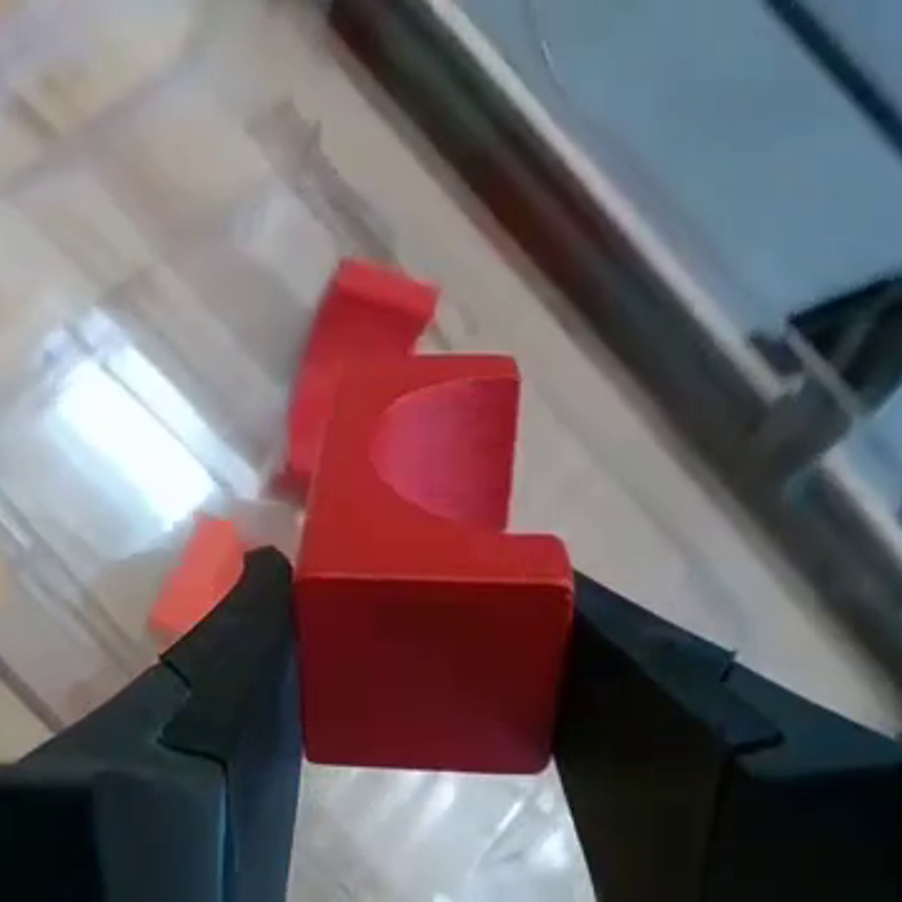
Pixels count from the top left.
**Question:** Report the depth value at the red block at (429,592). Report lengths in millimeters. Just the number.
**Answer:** 85

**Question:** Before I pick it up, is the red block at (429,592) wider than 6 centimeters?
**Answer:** nope

